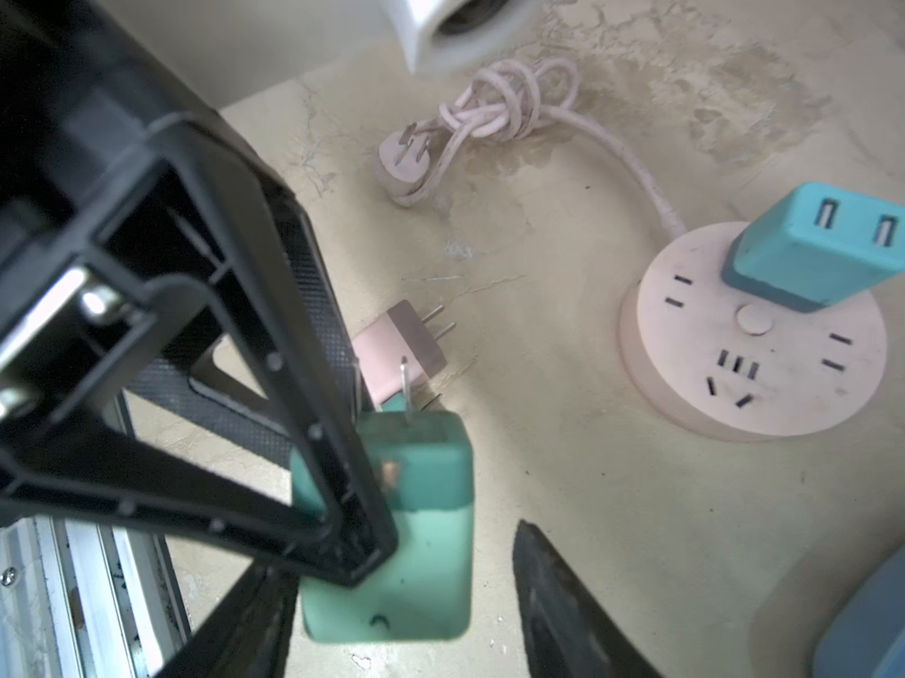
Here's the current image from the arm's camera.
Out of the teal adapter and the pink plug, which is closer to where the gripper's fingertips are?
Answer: the pink plug
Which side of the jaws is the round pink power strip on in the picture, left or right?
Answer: right
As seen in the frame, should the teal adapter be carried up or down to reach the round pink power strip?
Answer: down
